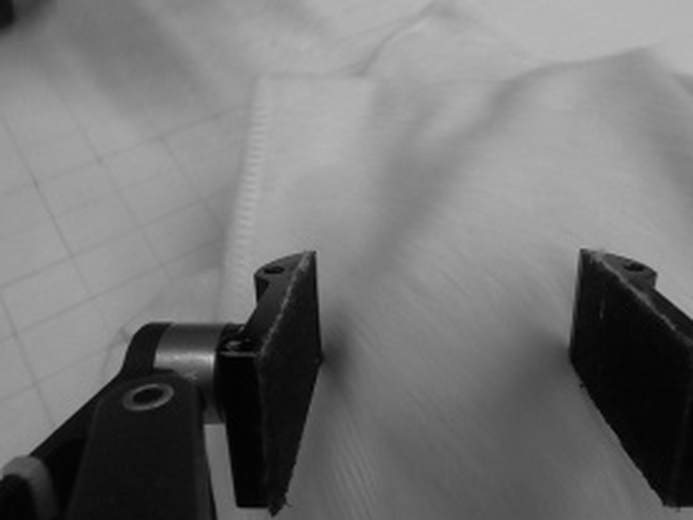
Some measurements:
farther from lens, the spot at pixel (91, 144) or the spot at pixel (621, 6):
the spot at pixel (621, 6)
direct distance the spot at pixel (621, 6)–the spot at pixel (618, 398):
11.8 in
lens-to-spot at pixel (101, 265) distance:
7.7 in
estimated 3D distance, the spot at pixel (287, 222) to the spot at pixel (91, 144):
3.7 in
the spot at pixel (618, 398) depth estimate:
3.3 in
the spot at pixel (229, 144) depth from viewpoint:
9.1 in
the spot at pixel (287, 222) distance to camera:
7.7 in
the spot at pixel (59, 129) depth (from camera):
9.2 in
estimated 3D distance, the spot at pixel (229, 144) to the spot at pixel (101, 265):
2.8 in
